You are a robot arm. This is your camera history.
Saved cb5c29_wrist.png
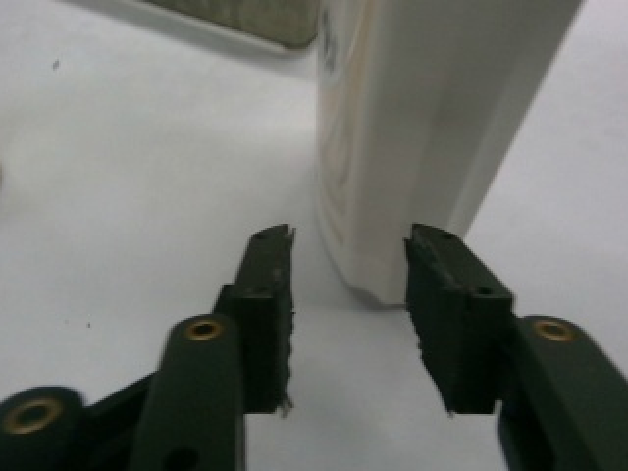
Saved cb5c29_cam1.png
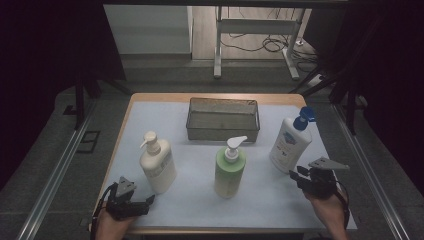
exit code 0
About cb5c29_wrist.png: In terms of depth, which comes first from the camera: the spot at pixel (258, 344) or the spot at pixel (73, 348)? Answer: The spot at pixel (258, 344).
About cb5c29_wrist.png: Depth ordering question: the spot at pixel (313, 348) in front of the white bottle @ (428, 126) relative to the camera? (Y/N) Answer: N.
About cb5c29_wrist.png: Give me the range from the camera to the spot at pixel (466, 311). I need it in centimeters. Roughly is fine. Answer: 7 centimetres.
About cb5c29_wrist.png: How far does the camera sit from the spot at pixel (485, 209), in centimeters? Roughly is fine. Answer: 19 centimetres.
